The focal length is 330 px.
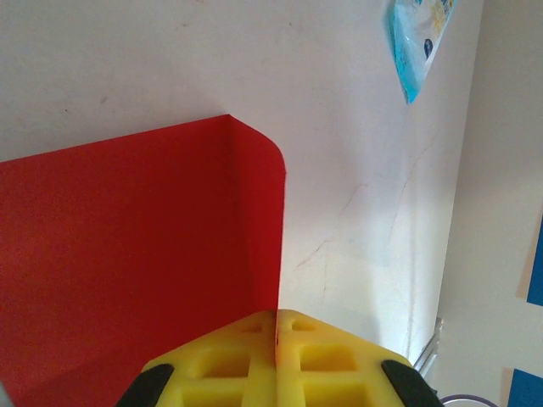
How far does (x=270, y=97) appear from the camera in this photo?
0.519 ft

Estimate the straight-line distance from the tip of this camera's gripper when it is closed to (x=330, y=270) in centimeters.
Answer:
14.7

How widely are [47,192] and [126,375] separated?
0.233 ft

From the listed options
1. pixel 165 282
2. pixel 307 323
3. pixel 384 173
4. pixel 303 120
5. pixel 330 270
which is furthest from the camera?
pixel 384 173

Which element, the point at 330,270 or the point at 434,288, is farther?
the point at 434,288

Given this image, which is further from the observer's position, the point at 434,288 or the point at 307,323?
the point at 434,288

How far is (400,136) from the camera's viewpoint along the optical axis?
309 mm

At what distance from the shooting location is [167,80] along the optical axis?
115 mm

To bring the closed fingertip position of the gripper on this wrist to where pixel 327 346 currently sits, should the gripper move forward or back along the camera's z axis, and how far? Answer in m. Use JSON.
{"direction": "back", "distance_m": 0.023}

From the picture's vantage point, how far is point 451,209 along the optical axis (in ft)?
1.853

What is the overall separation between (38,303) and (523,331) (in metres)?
0.730

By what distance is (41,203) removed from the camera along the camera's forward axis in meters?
0.090

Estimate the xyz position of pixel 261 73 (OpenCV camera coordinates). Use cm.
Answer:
(-0.5, -5.9, 15.1)

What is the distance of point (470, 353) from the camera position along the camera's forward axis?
2.077 ft

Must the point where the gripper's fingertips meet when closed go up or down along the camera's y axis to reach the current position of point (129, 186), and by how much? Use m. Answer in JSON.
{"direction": "up", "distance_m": 0.040}

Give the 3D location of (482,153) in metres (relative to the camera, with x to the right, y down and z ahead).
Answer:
(0.379, -0.090, 0.596)

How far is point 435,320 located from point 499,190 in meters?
0.267

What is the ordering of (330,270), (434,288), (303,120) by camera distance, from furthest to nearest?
(434,288) → (330,270) → (303,120)

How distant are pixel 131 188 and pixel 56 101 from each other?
3.3 centimetres

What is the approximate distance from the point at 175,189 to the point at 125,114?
3.1cm

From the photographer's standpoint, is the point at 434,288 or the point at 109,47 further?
the point at 434,288

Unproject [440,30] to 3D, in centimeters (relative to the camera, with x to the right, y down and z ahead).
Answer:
(16.0, -16.3, 31.3)

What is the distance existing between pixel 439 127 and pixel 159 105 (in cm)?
40.4

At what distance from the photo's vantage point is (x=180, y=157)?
0.123m

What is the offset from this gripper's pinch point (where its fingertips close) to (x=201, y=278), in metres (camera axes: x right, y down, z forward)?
(-0.031, -0.003, 0.045)

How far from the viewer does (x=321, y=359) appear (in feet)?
0.236

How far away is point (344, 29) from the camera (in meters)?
0.203
